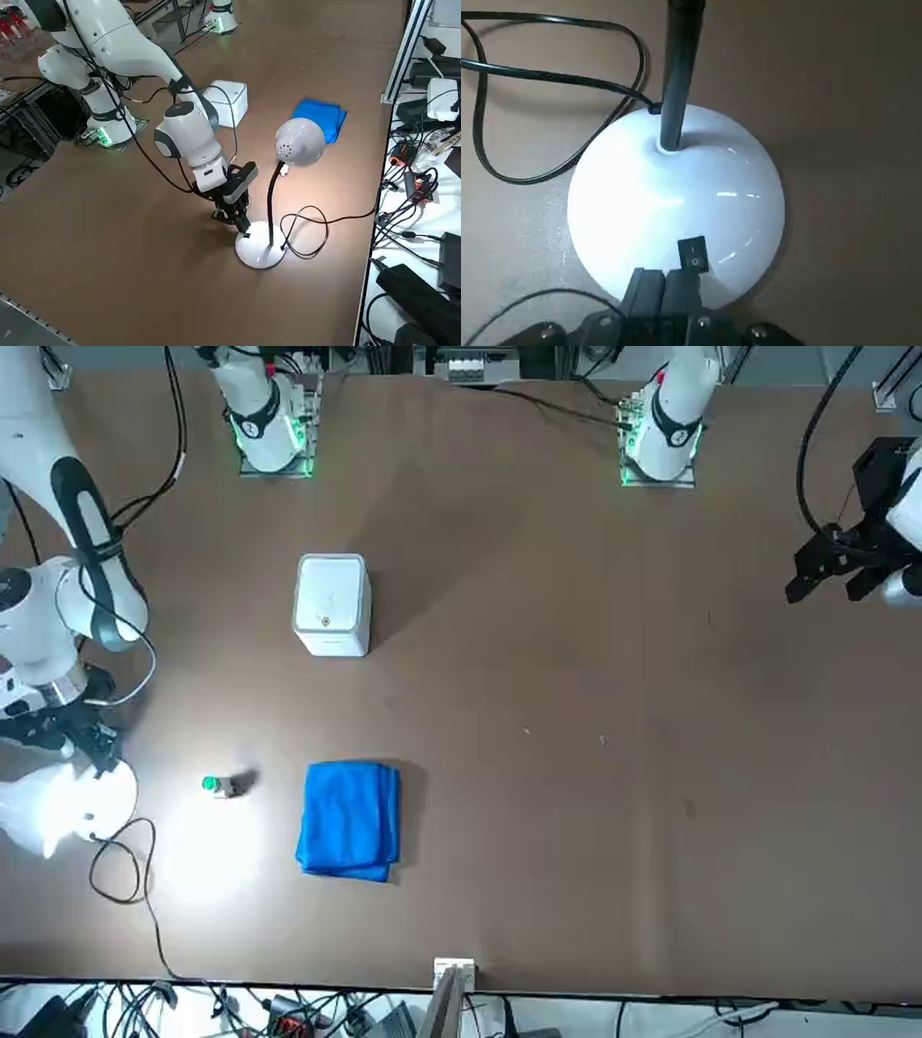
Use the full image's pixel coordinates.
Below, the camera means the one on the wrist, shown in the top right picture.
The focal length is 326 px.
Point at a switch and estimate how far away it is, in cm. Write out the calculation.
Position in the image: (693, 253)
Endpoints: (680, 257), (706, 253)
Apparent size = √((706 - 680)² + (257 - 253)²) = 26 px
Physical size ≈ 1.5 cm
Distance = focal length · physical size / apparent size = 326 · 1.5 / 26 = 18.8 cm
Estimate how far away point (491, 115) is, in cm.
22.4
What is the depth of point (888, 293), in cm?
21.2
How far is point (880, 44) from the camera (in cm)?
27.1
